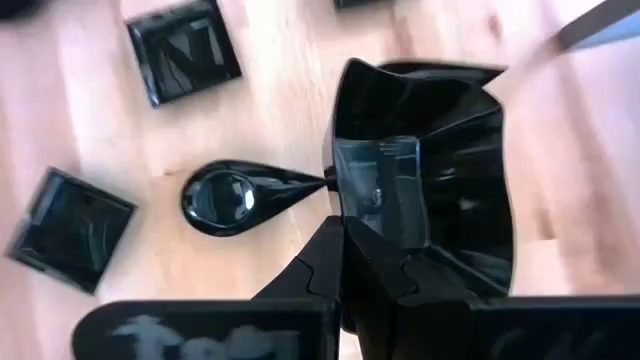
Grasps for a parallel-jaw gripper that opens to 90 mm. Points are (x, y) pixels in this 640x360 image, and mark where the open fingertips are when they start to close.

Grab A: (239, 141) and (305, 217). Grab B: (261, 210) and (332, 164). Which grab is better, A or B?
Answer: A

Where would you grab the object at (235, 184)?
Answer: [[263, 150], [277, 230]]

